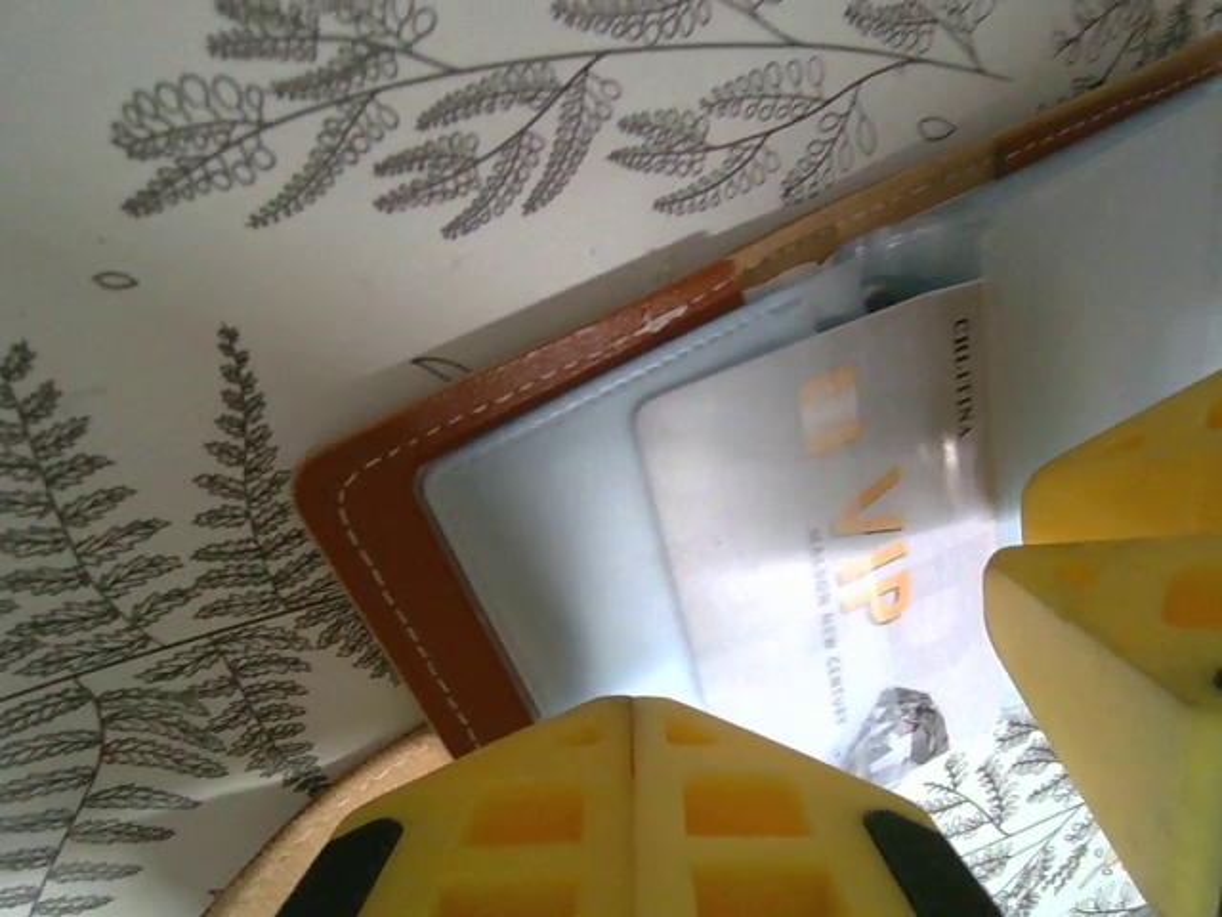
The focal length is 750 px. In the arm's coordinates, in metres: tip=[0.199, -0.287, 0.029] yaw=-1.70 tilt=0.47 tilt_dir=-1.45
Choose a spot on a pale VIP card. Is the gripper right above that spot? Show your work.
Pale VIP card: at (816, 469)
Spot straight below the gripper: (602, 693)
Gap right in the image ≈ 0.033 m
Gap up in the image ≈ 0.027 m
Image right, in the arm's axes = (cos(yaw), sin(yaw)) = (cos(-1.70), sin(-1.70)) = (-0.129, -0.992)
Image up, in the arm's axes = (-sin(yaw), cos(yaw)) = (0.992, -0.129)
Move = gap right · image right + gap up · image up = 0.033 · (-0.129, -0.992) + 0.027 · (0.992, -0.129) = (0.023, -0.036) m
New position = tip + move = (0.199, -0.287) + (0.023, -0.036) = (0.222, -0.323) m
Distance to move = √(0.023² + (-0.036)²) = 0.043 m
Lined up (within 0.02 m)? 0.043 ≥ 0.02, so no
